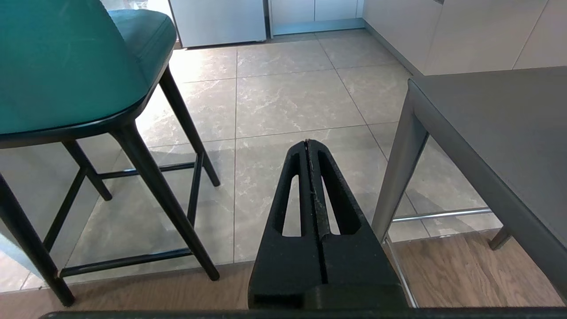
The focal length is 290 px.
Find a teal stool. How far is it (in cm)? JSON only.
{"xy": [85, 54], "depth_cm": 37.2}
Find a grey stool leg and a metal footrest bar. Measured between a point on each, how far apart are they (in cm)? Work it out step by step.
Grey stool leg: pixel (126, 135), depth ~ 50.9 cm
Metal footrest bar: pixel (125, 262), depth ~ 71.7 cm
Difference in the image plane ~ 32.5 cm
Depth difference = 71.7 - 50.9 = 20.8 cm
Straight-line distance = sqrt(difference in the image plane**2 + depth difference**2) = sqrt(32.5**2 + 20.8**2) = 38.6 cm
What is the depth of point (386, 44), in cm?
181.6
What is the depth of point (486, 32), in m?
1.01
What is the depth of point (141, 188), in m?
1.08
